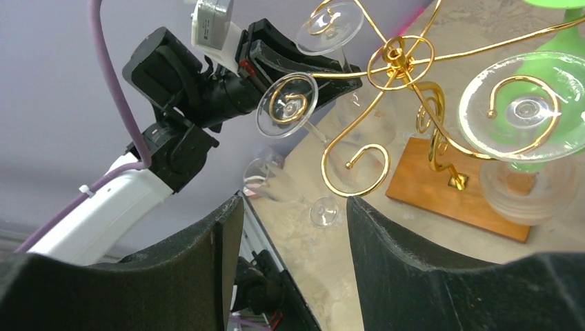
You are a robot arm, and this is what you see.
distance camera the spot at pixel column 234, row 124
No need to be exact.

68 cm or so.

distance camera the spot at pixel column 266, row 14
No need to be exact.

56 cm or so.

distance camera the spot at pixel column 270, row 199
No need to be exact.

71 cm or so.

